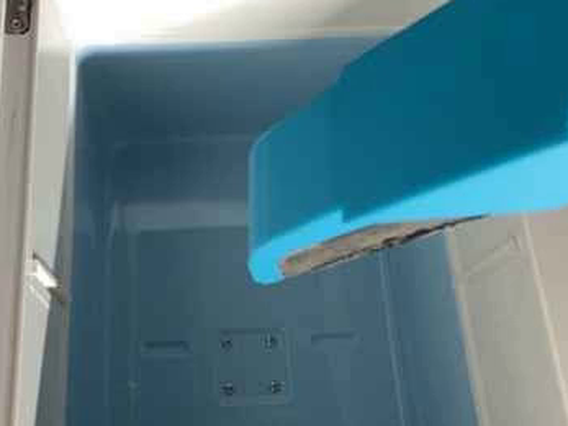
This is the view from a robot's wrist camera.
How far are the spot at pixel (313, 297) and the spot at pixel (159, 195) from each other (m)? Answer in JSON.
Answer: {"result_m": 0.101}
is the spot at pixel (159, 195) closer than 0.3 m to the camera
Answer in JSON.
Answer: {"result": false}
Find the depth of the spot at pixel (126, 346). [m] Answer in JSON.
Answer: {"result_m": 0.357}
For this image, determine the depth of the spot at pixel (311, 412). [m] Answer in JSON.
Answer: {"result_m": 0.354}
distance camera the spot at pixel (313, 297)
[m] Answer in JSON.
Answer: {"result_m": 0.374}
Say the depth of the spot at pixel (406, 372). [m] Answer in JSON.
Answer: {"result_m": 0.358}
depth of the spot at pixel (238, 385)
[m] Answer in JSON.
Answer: {"result_m": 0.356}
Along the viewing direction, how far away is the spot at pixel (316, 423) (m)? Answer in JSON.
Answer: {"result_m": 0.353}
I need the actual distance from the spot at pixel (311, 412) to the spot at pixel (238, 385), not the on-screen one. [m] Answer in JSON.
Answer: {"result_m": 0.038}
